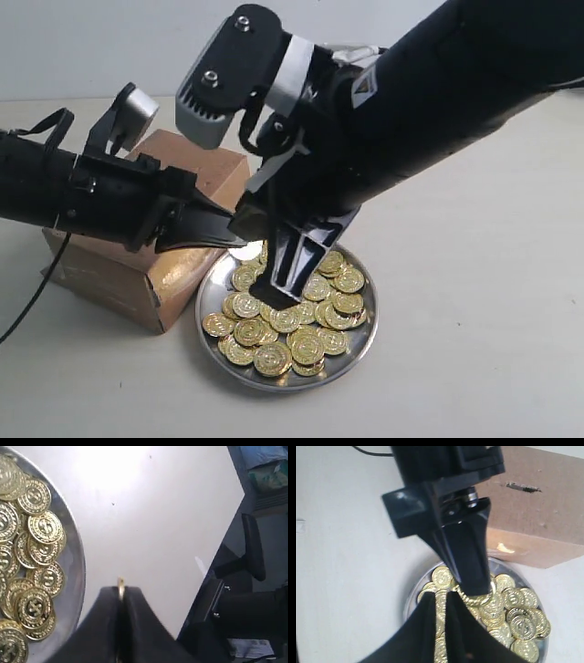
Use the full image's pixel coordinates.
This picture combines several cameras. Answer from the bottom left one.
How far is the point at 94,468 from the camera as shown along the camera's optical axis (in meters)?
0.348

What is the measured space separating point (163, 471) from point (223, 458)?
0.294 meters

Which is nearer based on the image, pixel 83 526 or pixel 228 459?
pixel 83 526

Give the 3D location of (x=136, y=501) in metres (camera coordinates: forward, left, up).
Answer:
(0.404, 0.010, 0.070)

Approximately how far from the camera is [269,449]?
268.7cm

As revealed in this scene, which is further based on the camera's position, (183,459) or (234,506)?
(234,506)

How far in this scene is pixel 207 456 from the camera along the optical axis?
0.635 metres

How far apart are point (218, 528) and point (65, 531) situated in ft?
1.288

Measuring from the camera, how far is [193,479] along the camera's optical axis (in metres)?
0.560

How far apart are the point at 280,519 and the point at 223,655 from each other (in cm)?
326.3

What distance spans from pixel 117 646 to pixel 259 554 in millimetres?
1082

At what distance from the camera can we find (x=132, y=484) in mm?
404

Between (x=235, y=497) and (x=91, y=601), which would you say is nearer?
(x=91, y=601)

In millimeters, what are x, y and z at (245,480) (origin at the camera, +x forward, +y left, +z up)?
(2876, -925, 675)

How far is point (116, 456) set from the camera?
1.268ft

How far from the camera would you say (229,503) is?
2.260 feet

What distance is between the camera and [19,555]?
0.815 ft
